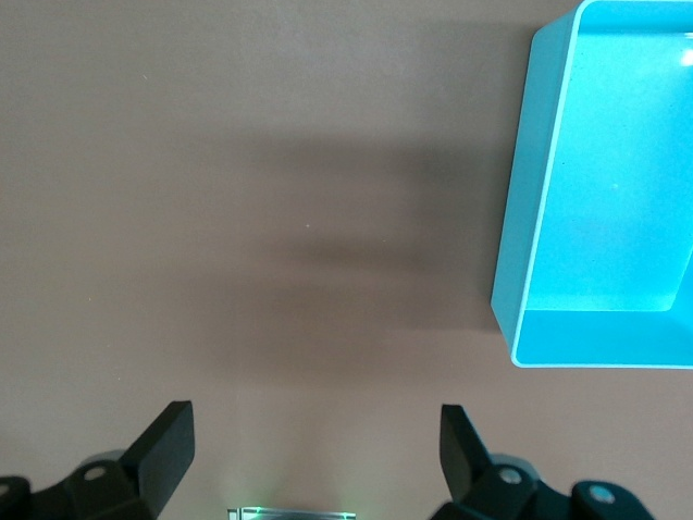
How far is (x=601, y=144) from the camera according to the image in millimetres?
429

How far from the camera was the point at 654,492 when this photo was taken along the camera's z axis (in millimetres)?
612

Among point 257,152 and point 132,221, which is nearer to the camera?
point 257,152

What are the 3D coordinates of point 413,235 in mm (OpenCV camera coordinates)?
(75, -27, 469)

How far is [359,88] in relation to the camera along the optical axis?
0.413 m

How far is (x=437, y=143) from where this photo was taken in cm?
43.2

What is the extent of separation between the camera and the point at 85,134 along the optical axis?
432 millimetres

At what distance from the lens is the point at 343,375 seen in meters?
0.540

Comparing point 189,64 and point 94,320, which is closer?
point 189,64

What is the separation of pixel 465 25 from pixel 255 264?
32.6cm

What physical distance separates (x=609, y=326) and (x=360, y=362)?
0.954ft

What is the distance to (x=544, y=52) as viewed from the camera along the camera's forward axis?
36.1 cm

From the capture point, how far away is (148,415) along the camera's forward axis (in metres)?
0.568

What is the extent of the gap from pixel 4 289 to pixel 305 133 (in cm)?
40.7

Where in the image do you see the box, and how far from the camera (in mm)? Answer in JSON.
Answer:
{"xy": [520, 217], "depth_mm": 405}

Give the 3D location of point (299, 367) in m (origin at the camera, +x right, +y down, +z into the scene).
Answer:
(-0.060, 0.137, 0.536)

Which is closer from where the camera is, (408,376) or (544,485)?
(544,485)

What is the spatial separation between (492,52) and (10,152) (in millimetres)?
501
